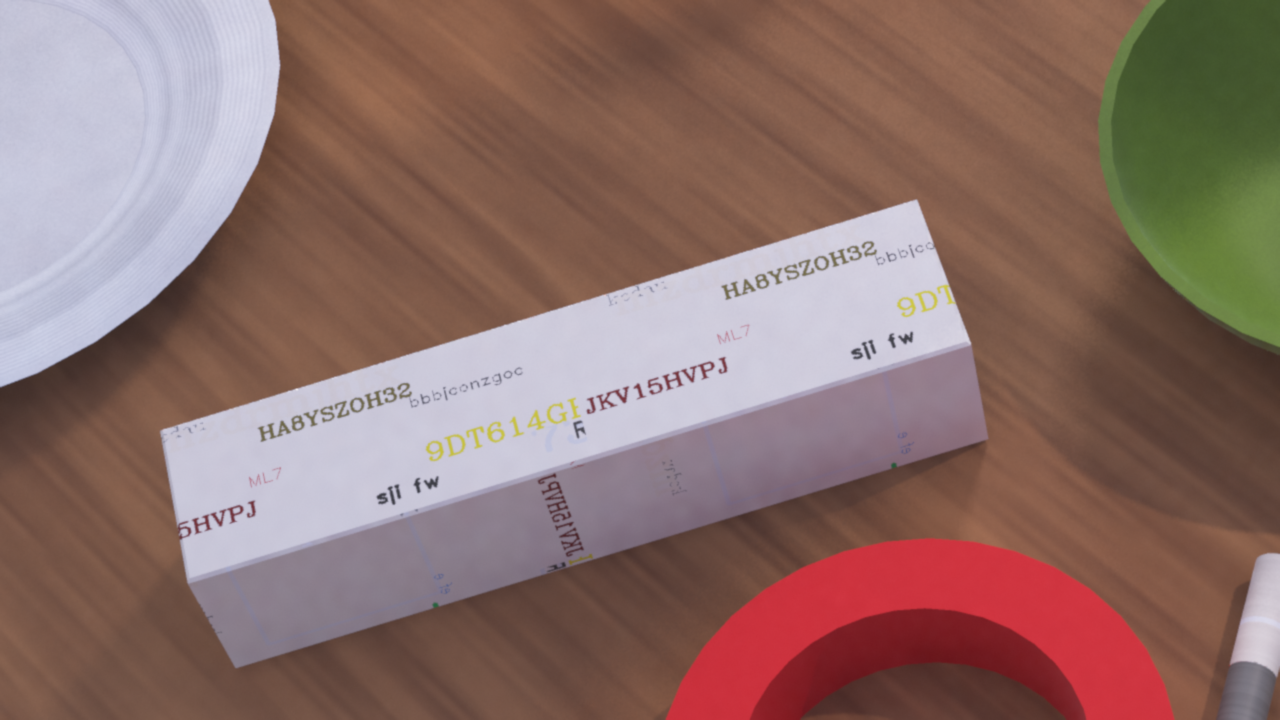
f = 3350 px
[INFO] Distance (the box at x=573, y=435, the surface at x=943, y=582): 4 in
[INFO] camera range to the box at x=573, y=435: 30 in
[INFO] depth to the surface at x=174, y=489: 30 in
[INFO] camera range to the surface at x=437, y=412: 30 in
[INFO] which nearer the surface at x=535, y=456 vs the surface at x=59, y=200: The surface at x=535, y=456
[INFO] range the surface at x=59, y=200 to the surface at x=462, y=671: 7 in
